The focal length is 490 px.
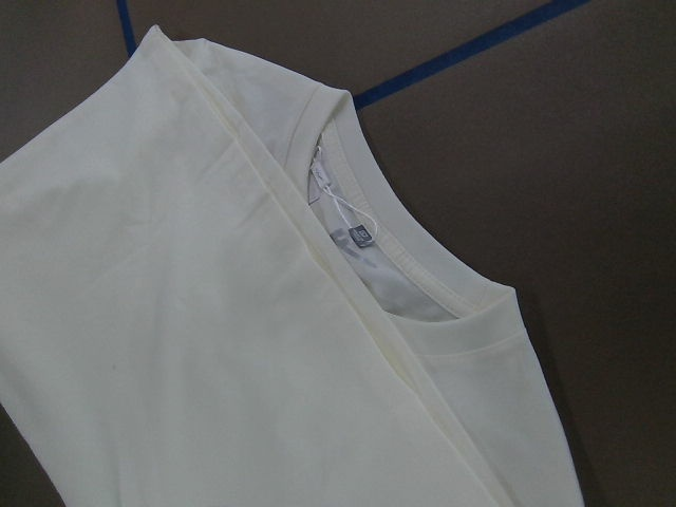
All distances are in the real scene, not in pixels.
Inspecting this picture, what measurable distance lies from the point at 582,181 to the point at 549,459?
0.153 metres

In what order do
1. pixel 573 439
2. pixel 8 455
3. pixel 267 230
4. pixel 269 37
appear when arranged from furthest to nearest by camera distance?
pixel 8 455, pixel 269 37, pixel 267 230, pixel 573 439

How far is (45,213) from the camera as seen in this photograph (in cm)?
40.9

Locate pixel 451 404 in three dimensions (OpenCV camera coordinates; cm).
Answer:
(6.6, 8.9, 28.6)

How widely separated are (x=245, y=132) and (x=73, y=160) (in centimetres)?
17.0

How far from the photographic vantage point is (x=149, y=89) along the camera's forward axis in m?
0.394

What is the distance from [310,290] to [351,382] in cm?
6.4

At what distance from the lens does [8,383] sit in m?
0.400

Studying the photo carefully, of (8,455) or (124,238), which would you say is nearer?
(124,238)

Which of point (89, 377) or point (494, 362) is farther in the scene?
point (89, 377)

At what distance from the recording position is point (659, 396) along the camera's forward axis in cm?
24.8

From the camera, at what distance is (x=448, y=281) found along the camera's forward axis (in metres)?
0.291

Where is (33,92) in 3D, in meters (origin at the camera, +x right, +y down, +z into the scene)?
(-0.286, -0.149, 0.455)

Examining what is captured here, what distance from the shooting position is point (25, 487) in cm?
41.9

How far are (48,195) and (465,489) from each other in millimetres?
388

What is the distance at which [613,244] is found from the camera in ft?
0.859

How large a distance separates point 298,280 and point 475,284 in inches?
4.43

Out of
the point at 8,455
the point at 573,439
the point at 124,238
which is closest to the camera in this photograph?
the point at 573,439

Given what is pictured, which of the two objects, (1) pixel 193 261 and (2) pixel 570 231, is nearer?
(2) pixel 570 231

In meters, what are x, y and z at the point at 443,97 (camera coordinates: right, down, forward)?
(0.065, -0.096, 0.304)

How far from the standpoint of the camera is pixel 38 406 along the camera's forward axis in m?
0.388

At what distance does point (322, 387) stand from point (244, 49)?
0.827ft

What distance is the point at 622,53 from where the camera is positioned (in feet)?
0.877
